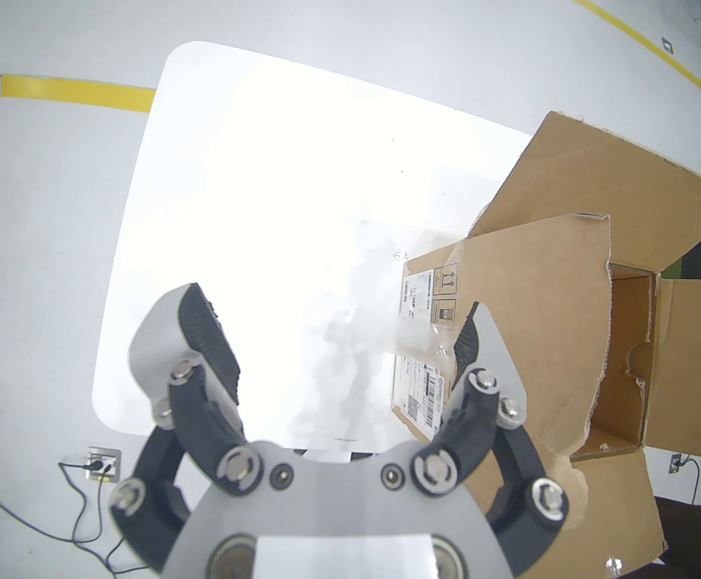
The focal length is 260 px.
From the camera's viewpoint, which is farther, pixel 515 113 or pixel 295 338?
pixel 515 113

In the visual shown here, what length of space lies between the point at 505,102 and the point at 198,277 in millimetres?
1594

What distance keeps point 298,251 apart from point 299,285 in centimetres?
5.2

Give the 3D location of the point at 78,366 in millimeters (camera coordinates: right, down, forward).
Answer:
(-907, 257, 845)

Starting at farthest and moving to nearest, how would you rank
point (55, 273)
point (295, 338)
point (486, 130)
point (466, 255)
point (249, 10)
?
point (249, 10), point (55, 273), point (486, 130), point (295, 338), point (466, 255)

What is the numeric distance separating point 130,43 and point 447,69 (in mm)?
1347

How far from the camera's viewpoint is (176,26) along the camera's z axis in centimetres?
94.8

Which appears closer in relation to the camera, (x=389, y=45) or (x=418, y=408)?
(x=418, y=408)

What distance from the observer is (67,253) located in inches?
33.65

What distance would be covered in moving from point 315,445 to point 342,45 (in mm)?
1463

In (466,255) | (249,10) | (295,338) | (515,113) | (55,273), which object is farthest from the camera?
(515,113)

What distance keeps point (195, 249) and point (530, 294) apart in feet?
1.299

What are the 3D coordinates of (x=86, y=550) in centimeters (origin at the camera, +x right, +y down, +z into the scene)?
(-91.9, 93.0, 79.8)

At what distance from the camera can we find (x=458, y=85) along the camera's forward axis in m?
1.169

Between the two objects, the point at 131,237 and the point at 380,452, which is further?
the point at 380,452

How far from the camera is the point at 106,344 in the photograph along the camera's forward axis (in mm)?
345

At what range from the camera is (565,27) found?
133.6cm

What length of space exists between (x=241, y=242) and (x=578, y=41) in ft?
7.623

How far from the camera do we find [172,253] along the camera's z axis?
36.5 centimetres

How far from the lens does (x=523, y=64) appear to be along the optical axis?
1252 millimetres

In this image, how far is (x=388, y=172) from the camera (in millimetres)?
426

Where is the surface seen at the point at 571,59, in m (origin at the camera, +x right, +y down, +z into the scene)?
(1.317, -1.329, 1.324)

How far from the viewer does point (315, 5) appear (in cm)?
106.2
